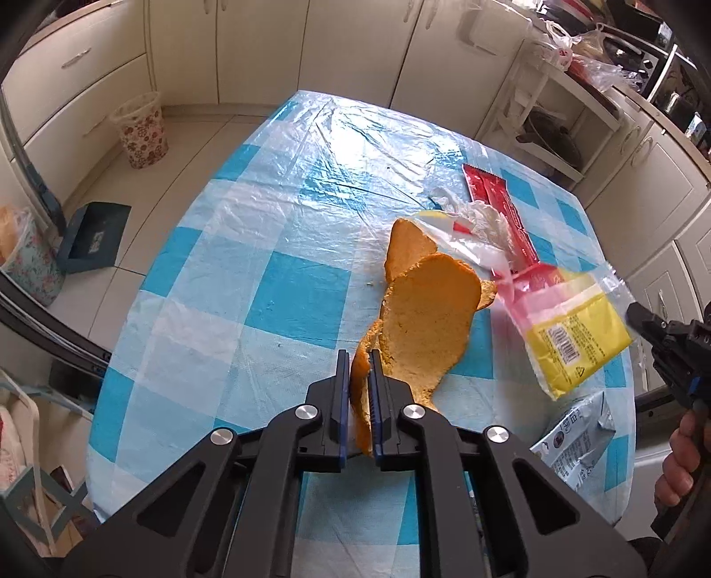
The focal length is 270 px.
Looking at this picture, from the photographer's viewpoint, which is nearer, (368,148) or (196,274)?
(196,274)

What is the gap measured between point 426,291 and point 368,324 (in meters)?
0.043

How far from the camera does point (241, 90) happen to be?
841 millimetres

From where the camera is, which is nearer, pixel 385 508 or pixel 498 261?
pixel 385 508

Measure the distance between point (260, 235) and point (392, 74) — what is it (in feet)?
3.089

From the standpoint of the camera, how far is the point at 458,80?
2.327ft

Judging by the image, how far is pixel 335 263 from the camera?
0.599ft

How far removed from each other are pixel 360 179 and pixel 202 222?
0.138 metres

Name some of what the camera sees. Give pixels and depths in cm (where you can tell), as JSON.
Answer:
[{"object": "peel", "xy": [421, 311], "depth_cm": 14.0}, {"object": "crumpled white tissue", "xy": [481, 218], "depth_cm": 21.8}, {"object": "checked table", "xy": [249, 214], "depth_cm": 18.8}, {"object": "flattened pale-blue milk carton", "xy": [575, 440]}, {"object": "blue-and-white checked plastic cloth", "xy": [302, 307], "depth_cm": 16.3}]

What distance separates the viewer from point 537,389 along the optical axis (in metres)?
0.165

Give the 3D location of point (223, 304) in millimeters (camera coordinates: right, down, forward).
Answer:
(-79, 9, 152)

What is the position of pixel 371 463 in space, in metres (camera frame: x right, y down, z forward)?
(0.009, 0.093, 0.125)

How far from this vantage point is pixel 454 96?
77.2 cm

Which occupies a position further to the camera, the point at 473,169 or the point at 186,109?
the point at 186,109

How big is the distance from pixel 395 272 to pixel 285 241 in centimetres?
7.8

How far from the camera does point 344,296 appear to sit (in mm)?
172

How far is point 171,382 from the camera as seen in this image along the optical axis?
122 mm

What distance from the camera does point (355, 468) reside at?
0.122 m
